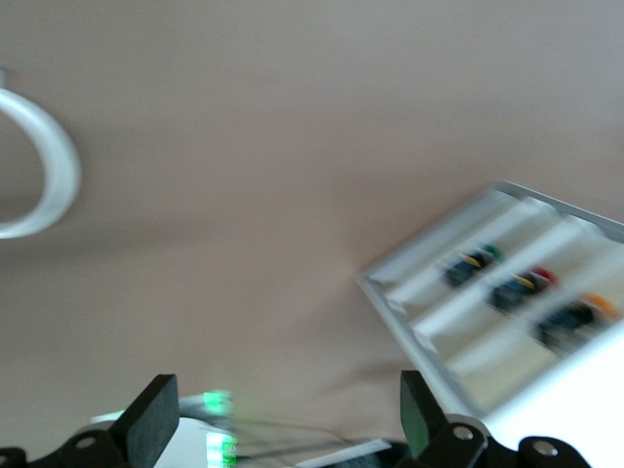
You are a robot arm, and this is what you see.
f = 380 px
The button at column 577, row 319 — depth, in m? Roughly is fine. Around 0.41 meters.
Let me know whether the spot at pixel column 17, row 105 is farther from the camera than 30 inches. nope
